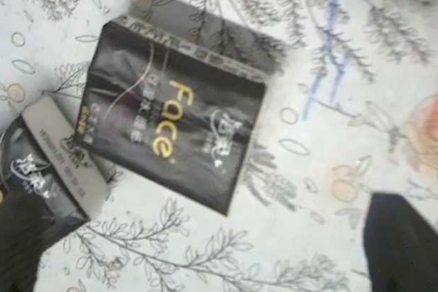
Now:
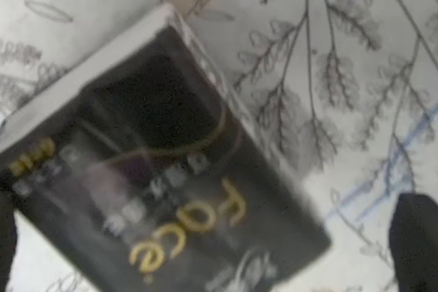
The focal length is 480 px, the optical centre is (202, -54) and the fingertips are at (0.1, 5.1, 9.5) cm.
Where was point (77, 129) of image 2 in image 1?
[90, 93]
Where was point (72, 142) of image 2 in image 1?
[91, 100]
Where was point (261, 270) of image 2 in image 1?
[231, 126]
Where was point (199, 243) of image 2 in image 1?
[182, 125]
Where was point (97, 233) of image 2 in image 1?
[130, 144]
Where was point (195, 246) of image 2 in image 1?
[181, 128]
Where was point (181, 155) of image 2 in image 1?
[144, 80]
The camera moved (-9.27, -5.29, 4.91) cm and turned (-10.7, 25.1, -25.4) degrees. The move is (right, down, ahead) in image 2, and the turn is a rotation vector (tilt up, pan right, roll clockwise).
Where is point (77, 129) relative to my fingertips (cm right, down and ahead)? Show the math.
In image 1: (90, 93)
Lens distortion: small
Without the rotation = (90, 93) rotated by (10.7, -25.1, 25.4) degrees = (-210, -103)
Parallax in x = -210 - 77 = -287 px
Pixels from centre = -210 - 202 = -412 px
Depth = (focal length * move right - pixels from centre * move ahead) / parallax = (480 * (-9.27) - (-412) * 4.91) / (-287) = (-4449.6 - (-2022.92)) / (-287) = -2426.68 / (-287) = 8.5 cm
Right of the camera: about -2.2 cm
Down from the camera: about 3.0 cm
Offset = (right, down, depth) - fingertips = (-2.2, 3.0, 8.5) - (0.1, 5.1, 9.5) = (-2.3, -2.1, -1.0) cm
Would the fingertips close on that exact spot? no
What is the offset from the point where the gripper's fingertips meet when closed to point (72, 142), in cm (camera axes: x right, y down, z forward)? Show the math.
In image 1: (91, 100)
Lens distortion: small
Without the rotation = (91, 100) rotated by (10.7, -25.1, 25.4) degrees = (-212, -95)
Parallax in x = -212 - 72 = -284 px
Pixels from centre = -212 - 202 = -414 px
Depth = (focal length * move right - pixels from centre * move ahead) / parallax = (480 * (-9.27) - (-414) * 4.91) / (-284) = (-4449.6 - (-2032.74)) / (-284) = -2416.86 / (-284) = 8.5 cm
Right of the camera: about -2.3 cm
Down from the camera: about 3.2 cm
Offset = (right, down, depth) - fingertips = (-2.3, 3.2, 8.5) - (0.1, 5.1, 9.5) = (-2.4, -1.9, -1.0) cm
Would the fingertips close on that exact spot? no
